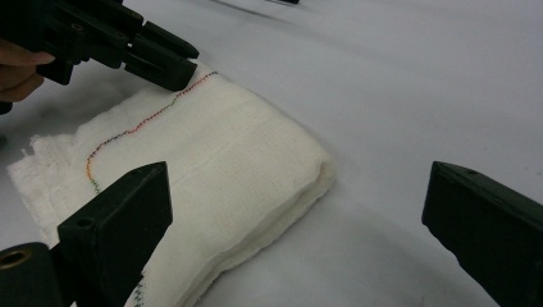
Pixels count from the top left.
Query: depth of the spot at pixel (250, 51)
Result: 22.0 centimetres.
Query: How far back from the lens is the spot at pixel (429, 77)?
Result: 17.0 centimetres.
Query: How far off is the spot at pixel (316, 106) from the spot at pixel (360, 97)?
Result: 2.7 centimetres.
